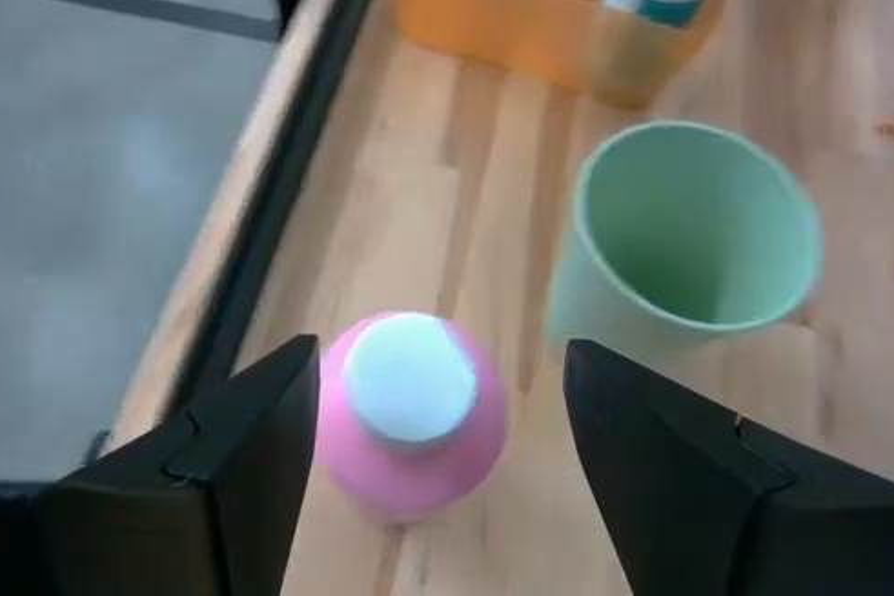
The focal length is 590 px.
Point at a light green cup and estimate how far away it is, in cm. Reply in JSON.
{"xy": [689, 259], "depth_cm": 25.9}
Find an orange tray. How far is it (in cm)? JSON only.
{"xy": [507, 11], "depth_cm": 32.4}
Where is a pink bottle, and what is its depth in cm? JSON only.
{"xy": [410, 441], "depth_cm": 11.4}
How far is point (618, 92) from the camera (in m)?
0.345
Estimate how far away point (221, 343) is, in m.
0.277
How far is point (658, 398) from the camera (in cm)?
8.0
